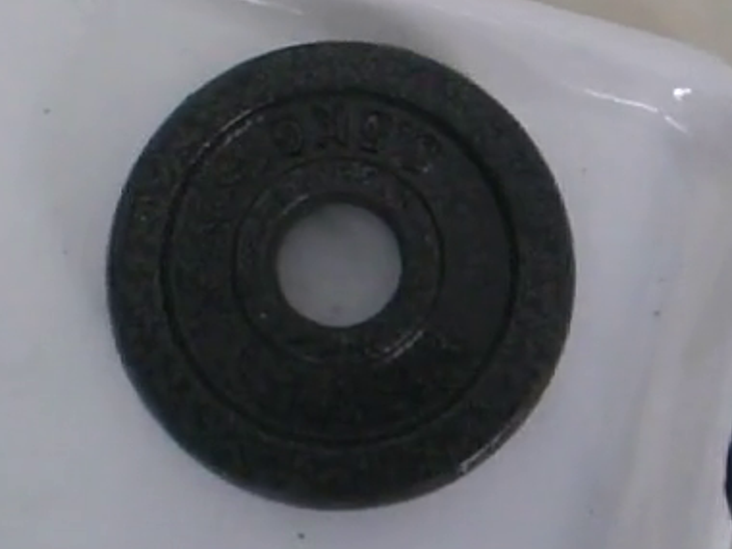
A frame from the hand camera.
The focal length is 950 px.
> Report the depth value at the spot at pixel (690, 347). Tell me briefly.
Depth: 179 millimetres.
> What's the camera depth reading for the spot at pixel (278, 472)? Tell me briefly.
Looks like 168 millimetres.
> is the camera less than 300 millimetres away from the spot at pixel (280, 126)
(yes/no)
yes
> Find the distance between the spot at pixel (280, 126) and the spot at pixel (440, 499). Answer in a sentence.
They're about 74 millimetres apart.
